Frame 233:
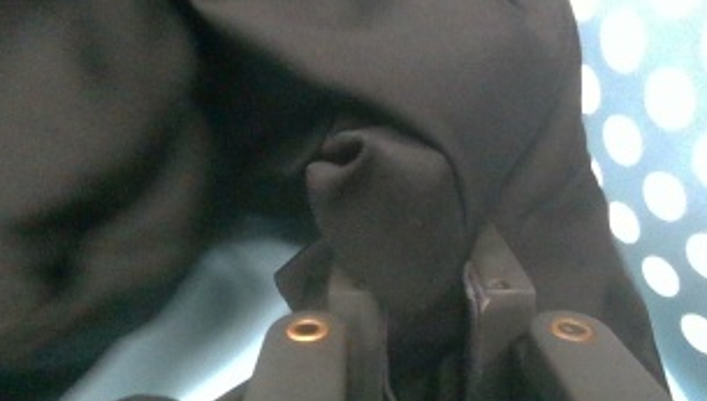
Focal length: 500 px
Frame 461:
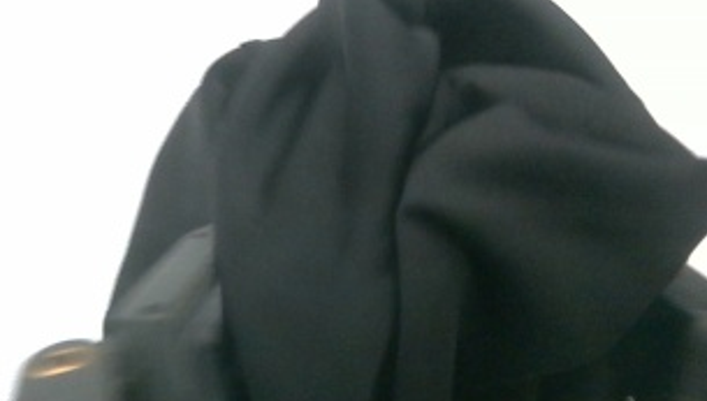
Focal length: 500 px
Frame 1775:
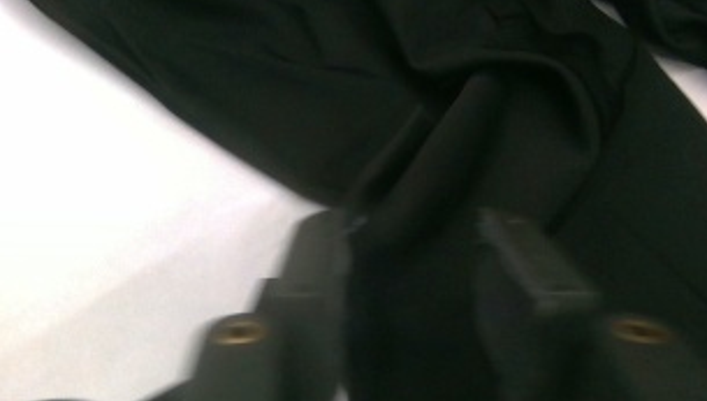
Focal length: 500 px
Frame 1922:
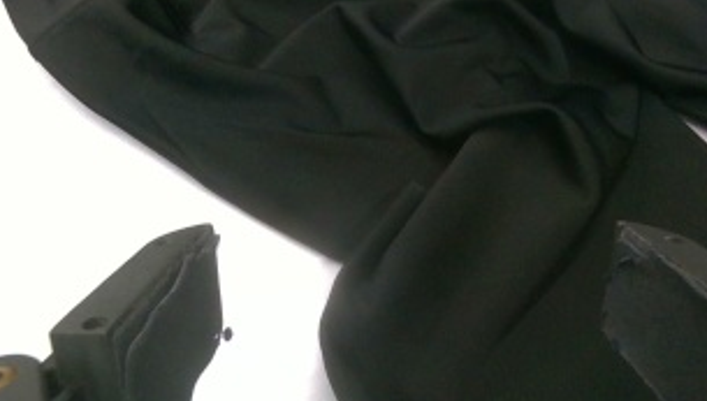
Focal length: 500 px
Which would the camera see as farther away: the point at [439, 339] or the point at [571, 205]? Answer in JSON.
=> {"result": "point at [571, 205]"}
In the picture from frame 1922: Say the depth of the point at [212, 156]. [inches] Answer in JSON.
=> {"result_in": 7.8}
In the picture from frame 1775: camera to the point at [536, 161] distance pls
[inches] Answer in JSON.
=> {"result_in": 7.0}
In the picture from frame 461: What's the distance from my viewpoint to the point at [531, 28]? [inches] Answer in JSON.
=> {"result_in": 4.1}
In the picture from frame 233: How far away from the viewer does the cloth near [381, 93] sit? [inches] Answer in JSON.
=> {"result_in": 3.3}
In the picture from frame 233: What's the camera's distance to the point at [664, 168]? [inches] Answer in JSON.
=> {"result_in": 6.4}
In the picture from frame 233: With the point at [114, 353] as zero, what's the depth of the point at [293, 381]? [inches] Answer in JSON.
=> {"result_in": -2.2}
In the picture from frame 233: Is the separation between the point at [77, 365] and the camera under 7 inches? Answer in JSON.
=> {"result": true}
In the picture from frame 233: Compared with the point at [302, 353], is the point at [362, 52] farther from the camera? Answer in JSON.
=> {"result": true}
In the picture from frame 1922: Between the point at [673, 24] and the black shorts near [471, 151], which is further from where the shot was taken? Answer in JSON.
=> {"result": "point at [673, 24]"}
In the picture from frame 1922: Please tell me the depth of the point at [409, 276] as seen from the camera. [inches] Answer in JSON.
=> {"result_in": 6.6}
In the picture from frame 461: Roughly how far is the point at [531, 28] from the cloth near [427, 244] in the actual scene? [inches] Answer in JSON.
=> {"result_in": 2.2}
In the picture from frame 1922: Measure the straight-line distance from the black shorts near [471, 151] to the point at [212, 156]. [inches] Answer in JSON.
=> {"result_in": 4.0}
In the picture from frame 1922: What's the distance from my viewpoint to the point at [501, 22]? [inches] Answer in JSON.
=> {"result_in": 9.6}
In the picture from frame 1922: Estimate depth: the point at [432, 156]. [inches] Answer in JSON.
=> {"result_in": 7.9}
